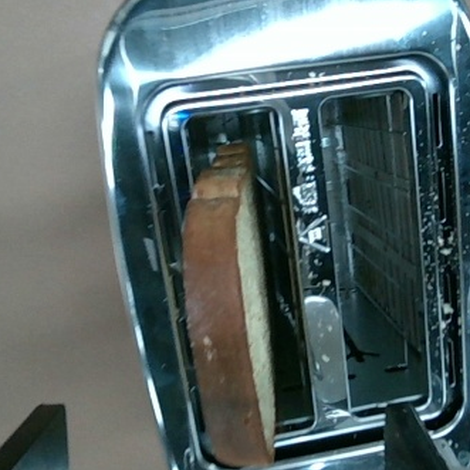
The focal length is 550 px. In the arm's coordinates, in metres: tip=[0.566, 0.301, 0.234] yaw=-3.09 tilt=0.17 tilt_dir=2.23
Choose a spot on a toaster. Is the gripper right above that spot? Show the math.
Toaster: at (293, 225)
Going straight down, the gripper lands at: (225, 397)
Gap right in the image: about 0.029 m
Gap up in the image: about 0.043 m
Image right, in the arm's axes = (cos(yaw), sin(yaw)) = (cos(-3.09), sin(-3.09)) = (-0.999, -0.052)
Image up, in the arm's axes = (-sin(yaw), cos(yaw)) = (0.052, -0.999)
Move = gap right * image right + gap up * image up = 0.029 * (-0.999, -0.052) + 0.043 * (0.052, -0.999) = (-0.027, -0.044) m
Target = tip + move = (0.566, 0.301) + (-0.027, -0.044) = (0.539, 0.257) m
Distance to move = sqrt((-0.027)^2 + (-0.044)^2) = 0.052 m
Lined up (within 0.02 m)? 0.052 >= 0.02, so no
